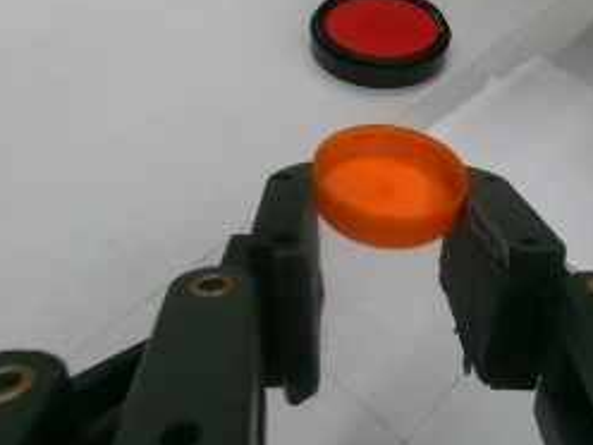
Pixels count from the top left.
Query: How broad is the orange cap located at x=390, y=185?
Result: It's about 32 millimetres across.
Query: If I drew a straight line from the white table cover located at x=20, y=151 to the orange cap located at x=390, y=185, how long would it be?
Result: roughly 173 millimetres
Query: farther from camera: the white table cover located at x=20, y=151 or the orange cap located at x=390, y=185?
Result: The white table cover is the farther one.
